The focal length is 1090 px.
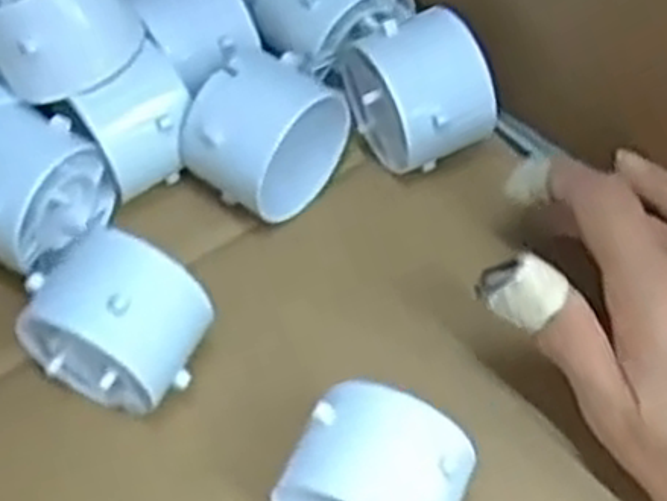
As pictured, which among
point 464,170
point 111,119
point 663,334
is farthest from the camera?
point 464,170

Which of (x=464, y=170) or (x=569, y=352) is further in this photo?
(x=464, y=170)

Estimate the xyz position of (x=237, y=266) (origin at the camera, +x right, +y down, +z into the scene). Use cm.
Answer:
(-3.3, 0.6, 38.0)

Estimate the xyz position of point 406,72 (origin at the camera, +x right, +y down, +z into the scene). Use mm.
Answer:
(25, -60, 368)

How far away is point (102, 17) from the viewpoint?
1.177 ft

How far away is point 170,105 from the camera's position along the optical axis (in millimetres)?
370

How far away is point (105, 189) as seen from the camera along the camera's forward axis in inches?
14.87

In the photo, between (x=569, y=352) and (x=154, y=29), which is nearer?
(x=569, y=352)

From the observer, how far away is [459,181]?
0.40m

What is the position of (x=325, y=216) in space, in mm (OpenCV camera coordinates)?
(-3, -12, 394)

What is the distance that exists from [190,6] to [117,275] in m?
0.12

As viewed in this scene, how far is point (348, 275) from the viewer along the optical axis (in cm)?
38.2

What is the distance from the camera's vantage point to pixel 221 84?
0.37m

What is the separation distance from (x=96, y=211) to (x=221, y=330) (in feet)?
0.20

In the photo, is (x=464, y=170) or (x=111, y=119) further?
(x=464, y=170)

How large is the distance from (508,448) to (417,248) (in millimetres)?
84

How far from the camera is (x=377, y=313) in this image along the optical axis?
37.4cm

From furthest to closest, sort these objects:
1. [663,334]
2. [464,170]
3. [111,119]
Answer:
[464,170] → [111,119] → [663,334]

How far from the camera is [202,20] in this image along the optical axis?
0.39 m

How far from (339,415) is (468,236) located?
114 mm

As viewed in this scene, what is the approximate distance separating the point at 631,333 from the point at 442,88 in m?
0.11

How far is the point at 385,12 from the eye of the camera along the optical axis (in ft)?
1.31

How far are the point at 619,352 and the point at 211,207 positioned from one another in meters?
0.16
